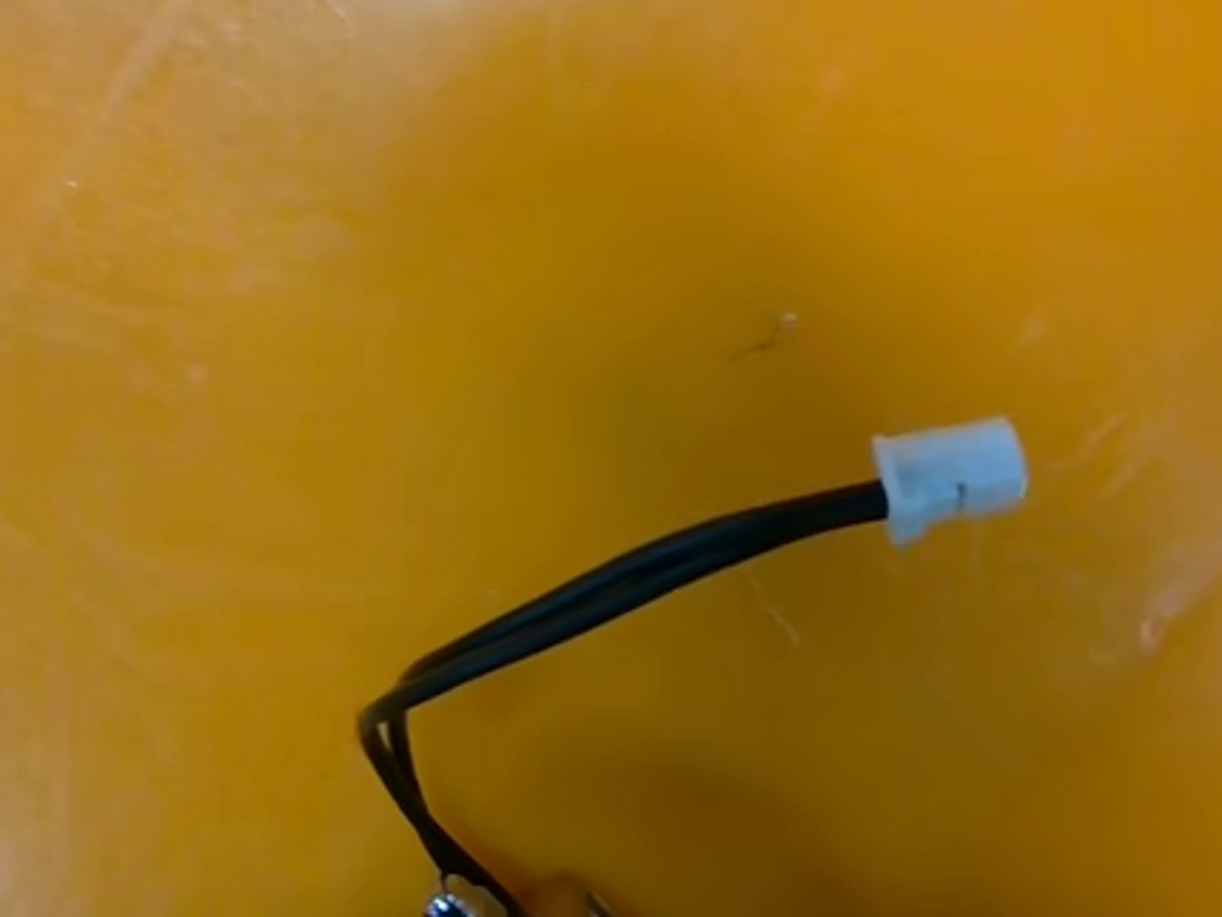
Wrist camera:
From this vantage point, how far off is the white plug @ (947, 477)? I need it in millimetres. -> 102 mm
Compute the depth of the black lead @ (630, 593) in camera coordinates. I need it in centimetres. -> 10.2 cm
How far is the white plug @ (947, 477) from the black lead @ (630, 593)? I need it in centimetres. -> 3.1 cm
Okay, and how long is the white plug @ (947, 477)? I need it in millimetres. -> 13 mm
